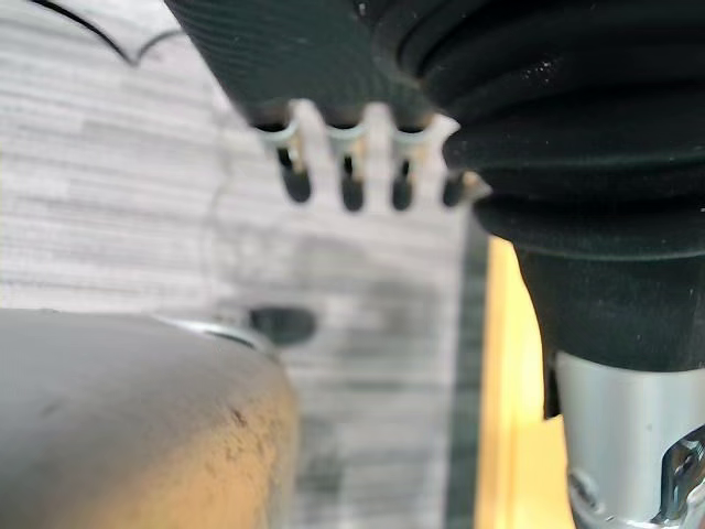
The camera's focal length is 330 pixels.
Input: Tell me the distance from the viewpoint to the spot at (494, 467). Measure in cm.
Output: Close to 44.0cm.
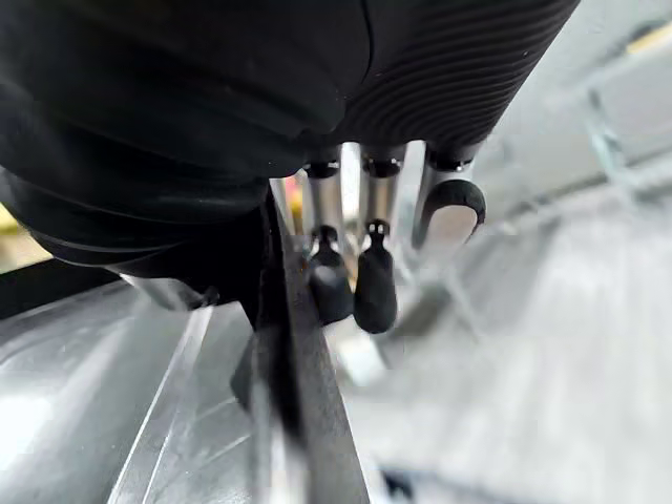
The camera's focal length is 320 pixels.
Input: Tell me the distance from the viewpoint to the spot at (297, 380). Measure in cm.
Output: Close to 5.6cm.
